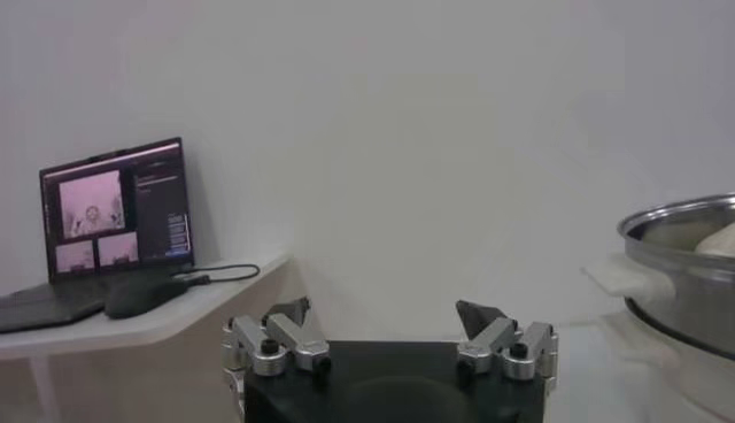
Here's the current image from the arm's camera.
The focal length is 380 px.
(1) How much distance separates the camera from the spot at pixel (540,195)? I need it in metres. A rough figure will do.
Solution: The depth is 0.64 m.
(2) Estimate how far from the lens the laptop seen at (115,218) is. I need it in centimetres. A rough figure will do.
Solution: Roughly 77 cm.
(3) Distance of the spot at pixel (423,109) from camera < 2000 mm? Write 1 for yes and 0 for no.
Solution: 1
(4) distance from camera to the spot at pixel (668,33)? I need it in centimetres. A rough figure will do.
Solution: About 58 cm from the camera.
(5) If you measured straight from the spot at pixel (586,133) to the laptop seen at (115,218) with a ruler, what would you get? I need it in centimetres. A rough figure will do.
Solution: Around 90 cm.
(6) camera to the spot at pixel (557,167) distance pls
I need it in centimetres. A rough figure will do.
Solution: About 63 cm from the camera.
